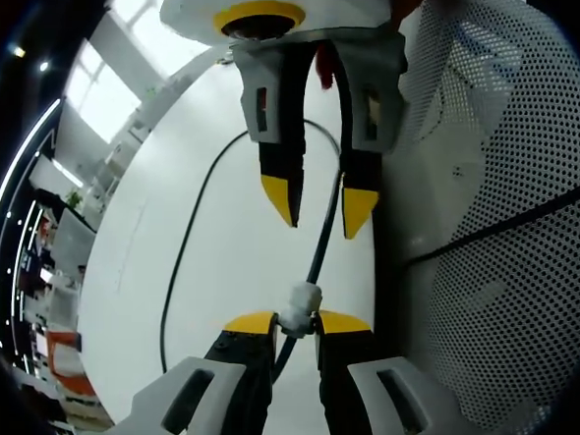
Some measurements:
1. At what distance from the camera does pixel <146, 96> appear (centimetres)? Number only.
186.3
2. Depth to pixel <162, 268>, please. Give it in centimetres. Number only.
32.2
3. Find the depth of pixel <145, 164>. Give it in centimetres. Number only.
68.7
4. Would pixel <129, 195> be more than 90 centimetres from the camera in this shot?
no
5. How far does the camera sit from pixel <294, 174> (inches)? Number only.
5.1
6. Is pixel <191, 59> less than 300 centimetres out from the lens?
yes
